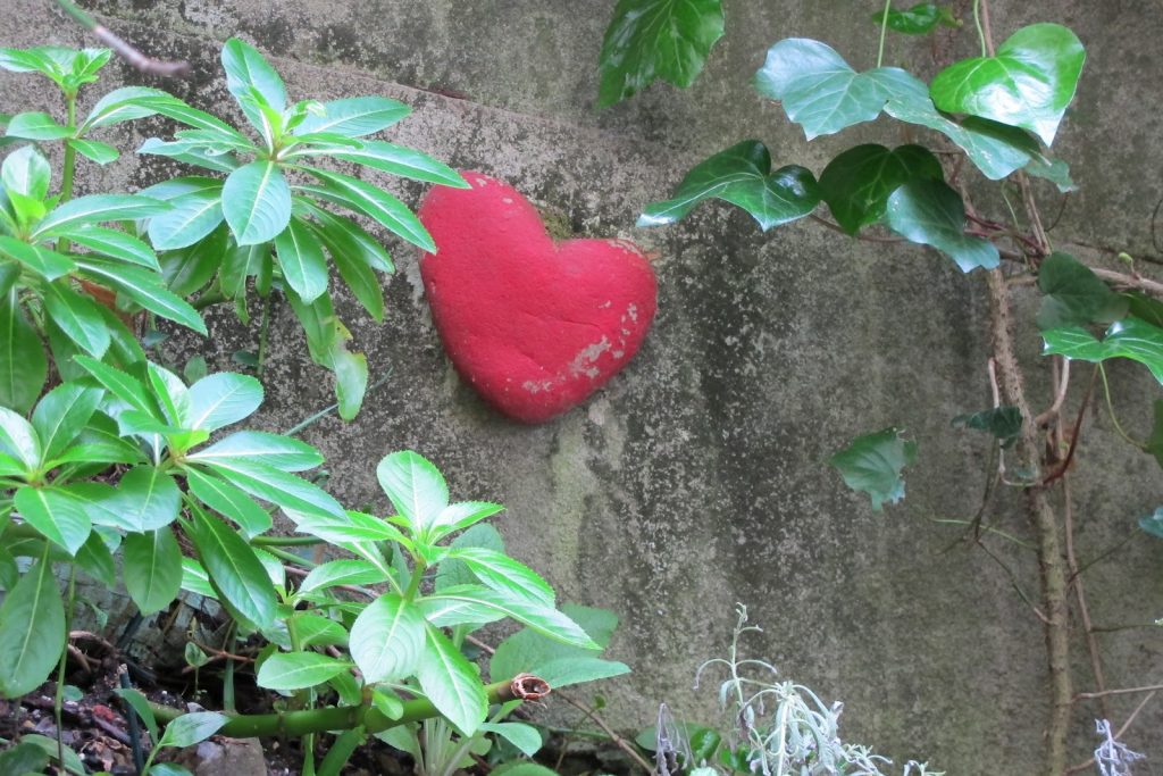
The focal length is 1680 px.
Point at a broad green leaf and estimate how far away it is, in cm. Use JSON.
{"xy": [742, 188], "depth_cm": 99.8}
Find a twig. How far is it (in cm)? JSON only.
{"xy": [1082, 595], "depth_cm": 110.1}
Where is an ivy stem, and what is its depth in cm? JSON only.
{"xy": [1112, 412], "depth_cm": 108.4}
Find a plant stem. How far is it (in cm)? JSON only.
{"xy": [328, 717], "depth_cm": 82.7}
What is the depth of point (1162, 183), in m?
1.121
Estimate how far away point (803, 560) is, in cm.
109.7
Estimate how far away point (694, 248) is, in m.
1.112
